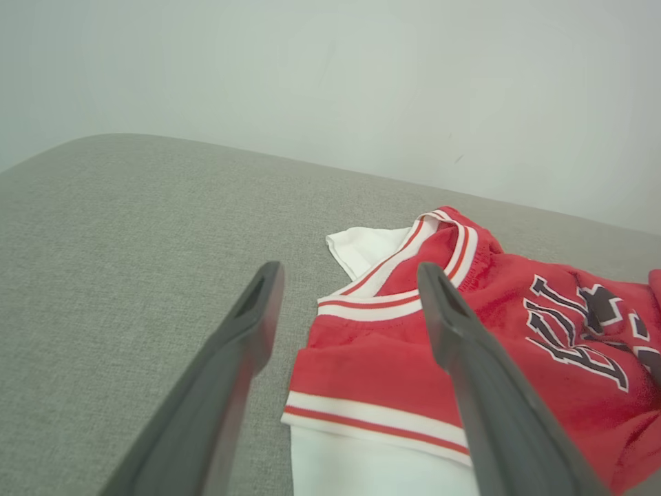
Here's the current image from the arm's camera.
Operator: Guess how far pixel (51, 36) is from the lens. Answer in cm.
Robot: 51.9 cm
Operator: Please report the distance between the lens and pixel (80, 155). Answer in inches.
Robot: 14.6 in
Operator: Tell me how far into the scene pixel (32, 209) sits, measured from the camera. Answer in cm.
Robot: 27.2 cm
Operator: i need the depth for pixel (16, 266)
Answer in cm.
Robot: 22.0 cm
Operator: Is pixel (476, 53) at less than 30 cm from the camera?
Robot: No
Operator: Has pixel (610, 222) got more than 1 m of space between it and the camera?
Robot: No
